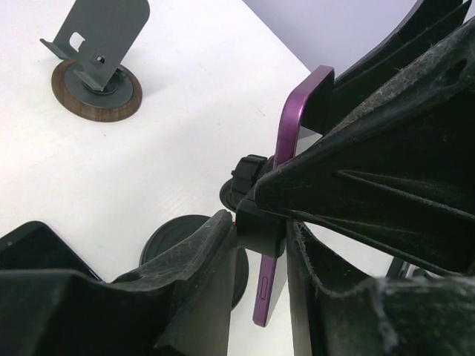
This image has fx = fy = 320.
The gripper backs away from the grey holder @ column 107, row 21 by moving to the right.
If the robot picked up the purple-edged phone @ column 309, row 98, it would carry it to the grey holder @ column 107, row 21 by moving it to the left in the frame.
the on-screen vertical direction for getting the purple-edged phone @ column 309, row 98 to the grey holder @ column 107, row 21 is up
The depth of the grey holder @ column 107, row 21 relative to the purple-edged phone @ column 309, row 98, from the camera's perspective: farther.
